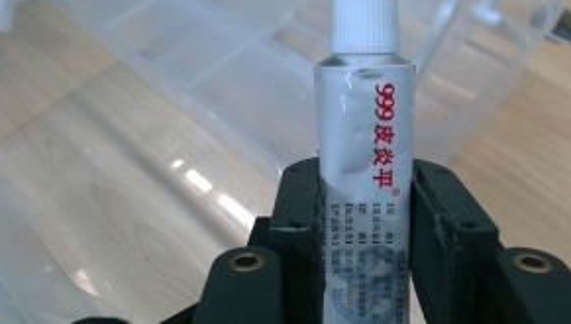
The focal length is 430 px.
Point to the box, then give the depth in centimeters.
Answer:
(110, 116), 39.1 centimeters

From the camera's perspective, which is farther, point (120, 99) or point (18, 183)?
point (120, 99)

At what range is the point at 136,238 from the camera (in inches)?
12.62

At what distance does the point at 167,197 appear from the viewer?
1.103 ft

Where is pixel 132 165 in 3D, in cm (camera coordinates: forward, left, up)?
(35.8, 12.2, -0.3)

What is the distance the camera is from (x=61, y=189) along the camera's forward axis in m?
0.355

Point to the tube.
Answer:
(365, 158)

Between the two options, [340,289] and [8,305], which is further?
[8,305]

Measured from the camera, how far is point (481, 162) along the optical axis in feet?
1.012

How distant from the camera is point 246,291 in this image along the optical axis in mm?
64

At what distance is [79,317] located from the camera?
29.5 cm

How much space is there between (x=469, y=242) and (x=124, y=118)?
1.195 ft

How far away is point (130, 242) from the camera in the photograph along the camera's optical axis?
0.319 m

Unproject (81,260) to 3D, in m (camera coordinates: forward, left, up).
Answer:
(0.317, 0.144, -0.070)

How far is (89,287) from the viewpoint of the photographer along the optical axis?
30.5 cm

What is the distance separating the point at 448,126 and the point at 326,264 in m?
0.268

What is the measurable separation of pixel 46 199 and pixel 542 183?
37.7 centimetres

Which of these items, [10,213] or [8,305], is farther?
[10,213]

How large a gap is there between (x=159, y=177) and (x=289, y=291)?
28.8 centimetres
